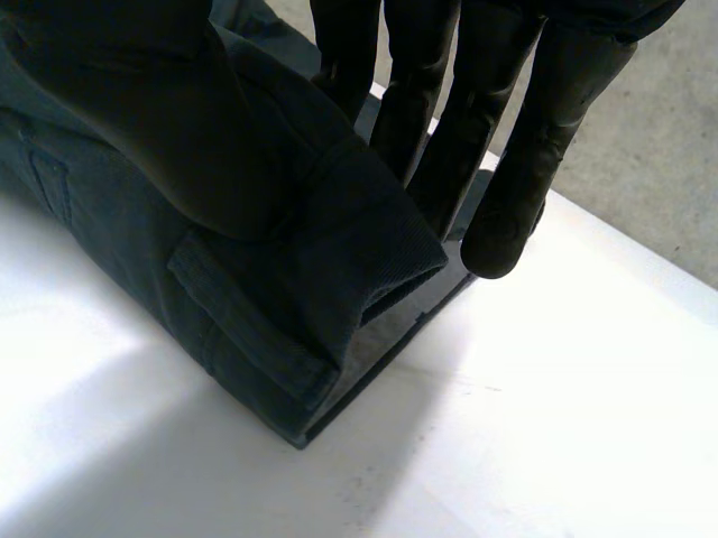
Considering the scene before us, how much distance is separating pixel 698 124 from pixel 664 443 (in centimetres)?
44.5

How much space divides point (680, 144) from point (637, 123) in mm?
52

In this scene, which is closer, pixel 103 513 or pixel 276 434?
pixel 103 513

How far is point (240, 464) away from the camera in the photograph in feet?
0.420

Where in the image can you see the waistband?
(303, 291)

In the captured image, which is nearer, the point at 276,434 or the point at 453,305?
the point at 276,434

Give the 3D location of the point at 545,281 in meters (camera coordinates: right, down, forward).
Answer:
(0.142, 0.012, 0.327)

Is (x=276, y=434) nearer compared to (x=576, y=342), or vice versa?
(x=276, y=434)

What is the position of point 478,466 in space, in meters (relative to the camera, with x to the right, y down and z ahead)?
(0.045, 0.074, 0.161)

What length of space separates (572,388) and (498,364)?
46 mm

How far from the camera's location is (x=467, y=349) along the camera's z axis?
0.711ft

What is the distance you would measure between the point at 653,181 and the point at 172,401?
604 mm

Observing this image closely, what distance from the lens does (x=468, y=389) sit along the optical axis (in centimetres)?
19.3

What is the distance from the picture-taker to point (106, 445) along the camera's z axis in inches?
4.65

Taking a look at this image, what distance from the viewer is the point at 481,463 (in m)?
0.164

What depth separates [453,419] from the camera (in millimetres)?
175

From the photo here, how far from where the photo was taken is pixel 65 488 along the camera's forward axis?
0.354 ft

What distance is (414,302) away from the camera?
230mm
